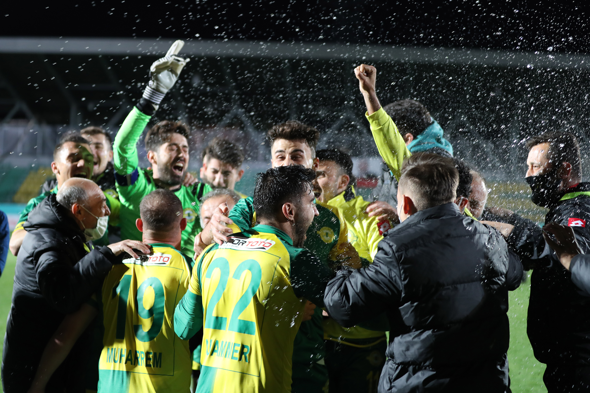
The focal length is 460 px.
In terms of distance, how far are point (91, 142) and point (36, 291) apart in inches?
95.9

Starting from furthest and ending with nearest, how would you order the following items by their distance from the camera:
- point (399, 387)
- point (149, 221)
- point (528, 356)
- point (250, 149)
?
1. point (250, 149)
2. point (528, 356)
3. point (149, 221)
4. point (399, 387)

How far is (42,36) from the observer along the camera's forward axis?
20.8 m

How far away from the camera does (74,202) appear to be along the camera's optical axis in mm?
2977

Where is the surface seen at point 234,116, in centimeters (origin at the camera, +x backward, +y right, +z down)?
(-2005, -268, -353)

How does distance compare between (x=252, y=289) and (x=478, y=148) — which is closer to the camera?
(x=252, y=289)

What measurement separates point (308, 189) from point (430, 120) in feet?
6.06

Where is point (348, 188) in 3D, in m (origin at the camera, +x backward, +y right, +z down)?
(-3.89, 0.46, -0.07)

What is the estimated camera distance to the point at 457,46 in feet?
54.5

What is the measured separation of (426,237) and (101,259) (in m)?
1.83

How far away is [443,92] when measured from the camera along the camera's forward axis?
51.4ft

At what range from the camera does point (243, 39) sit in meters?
20.3

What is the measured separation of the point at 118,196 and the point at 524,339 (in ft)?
16.9

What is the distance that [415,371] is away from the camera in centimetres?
193

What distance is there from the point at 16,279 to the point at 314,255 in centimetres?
209

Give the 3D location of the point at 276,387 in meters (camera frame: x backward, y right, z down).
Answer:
(-2.06, -0.08, 0.86)

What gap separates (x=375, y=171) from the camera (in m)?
10.2

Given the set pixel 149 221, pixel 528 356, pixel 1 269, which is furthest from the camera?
pixel 528 356

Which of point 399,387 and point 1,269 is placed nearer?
point 399,387

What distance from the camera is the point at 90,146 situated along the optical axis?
463 cm

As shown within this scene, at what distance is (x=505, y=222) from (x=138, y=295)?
2.33m

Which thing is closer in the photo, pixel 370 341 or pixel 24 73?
pixel 370 341

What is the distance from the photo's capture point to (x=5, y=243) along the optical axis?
13.5 ft
